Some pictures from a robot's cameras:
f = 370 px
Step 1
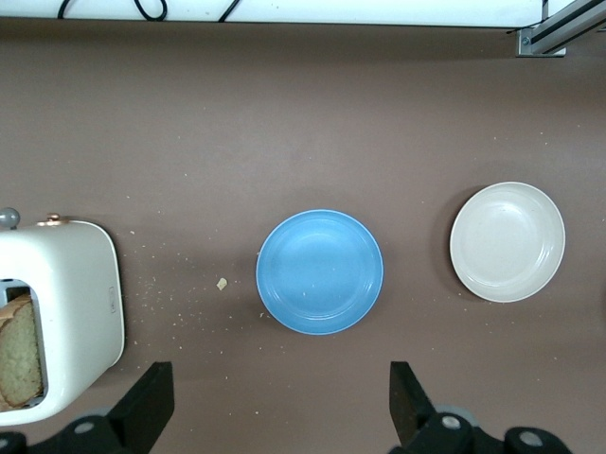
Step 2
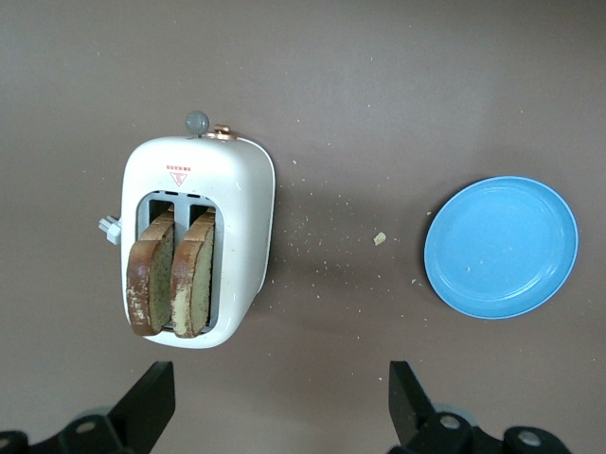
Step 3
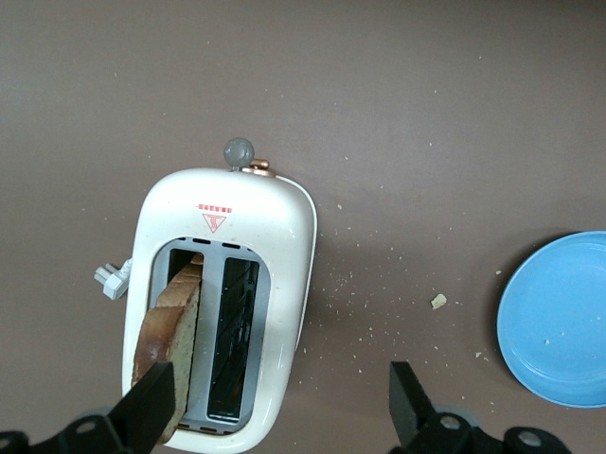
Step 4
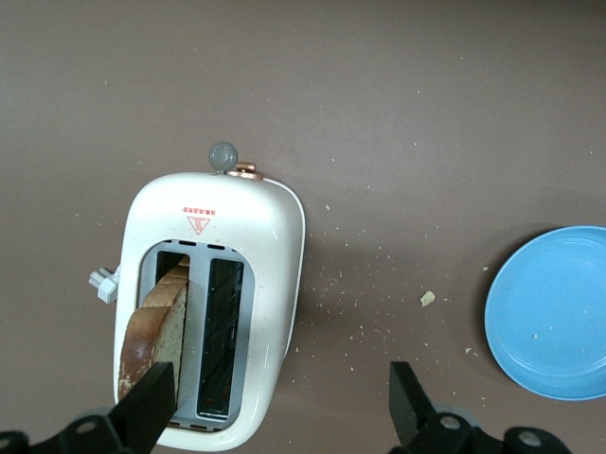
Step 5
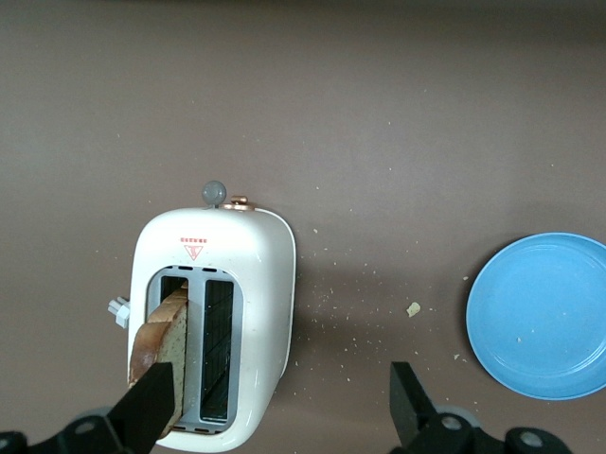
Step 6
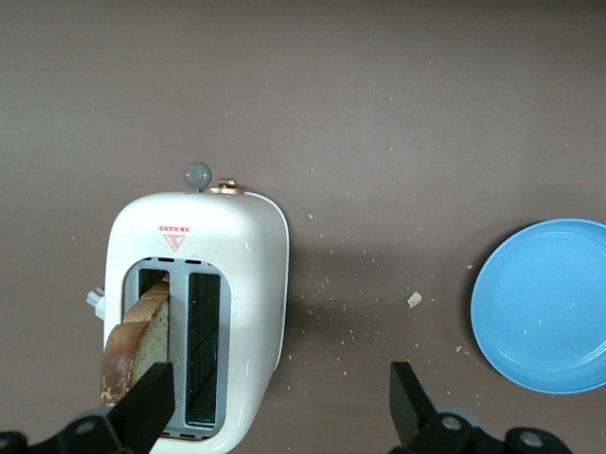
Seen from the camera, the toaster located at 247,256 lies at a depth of 0.28 m.
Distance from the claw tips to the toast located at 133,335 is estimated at 0.13 m.
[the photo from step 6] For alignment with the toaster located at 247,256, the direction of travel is left.
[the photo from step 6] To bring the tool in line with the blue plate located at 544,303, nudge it right.
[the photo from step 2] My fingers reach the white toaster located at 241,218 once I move 0.05 m left, 0.06 m up and 0.20 m forward.
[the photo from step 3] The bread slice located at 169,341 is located 0.09 m from the end effector's fingertips.
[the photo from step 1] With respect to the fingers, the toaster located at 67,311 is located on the left.
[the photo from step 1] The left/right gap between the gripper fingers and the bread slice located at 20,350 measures 0.30 m left.
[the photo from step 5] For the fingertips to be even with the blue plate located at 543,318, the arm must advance 0.28 m.
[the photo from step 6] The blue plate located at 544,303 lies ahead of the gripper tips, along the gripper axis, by 0.25 m.
